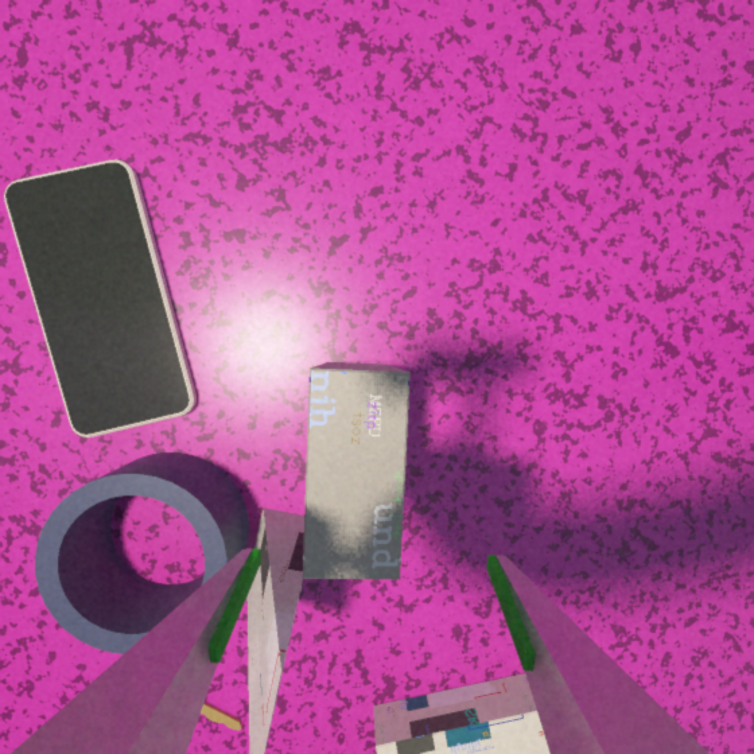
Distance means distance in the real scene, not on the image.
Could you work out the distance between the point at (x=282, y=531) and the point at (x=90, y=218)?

21.8 centimetres

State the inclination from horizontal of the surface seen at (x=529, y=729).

0 deg

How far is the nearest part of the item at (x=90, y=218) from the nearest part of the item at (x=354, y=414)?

8.2 centimetres

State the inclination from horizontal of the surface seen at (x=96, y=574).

90 deg

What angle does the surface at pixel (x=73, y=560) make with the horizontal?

90 deg

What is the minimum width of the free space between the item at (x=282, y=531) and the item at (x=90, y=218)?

7.8 centimetres

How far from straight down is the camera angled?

5 deg

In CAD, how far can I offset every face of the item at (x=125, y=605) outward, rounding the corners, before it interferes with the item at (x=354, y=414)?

5.2 centimetres

